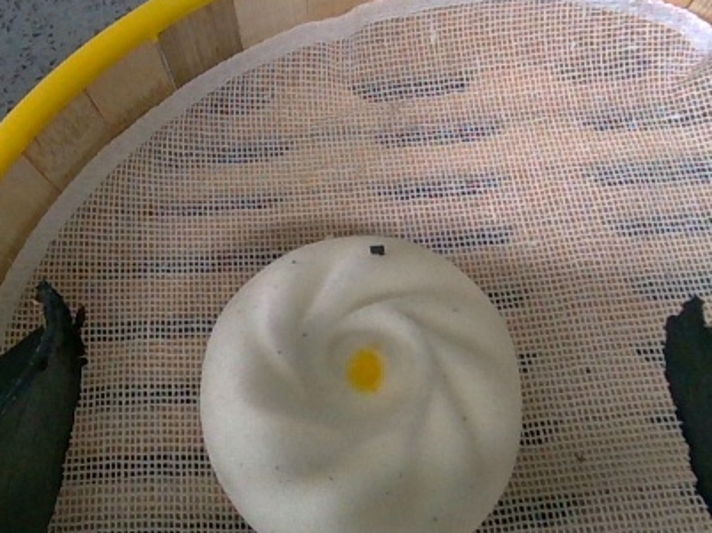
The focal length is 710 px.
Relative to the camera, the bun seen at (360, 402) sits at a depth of 10.6 cm.
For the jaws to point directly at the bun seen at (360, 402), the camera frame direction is down.
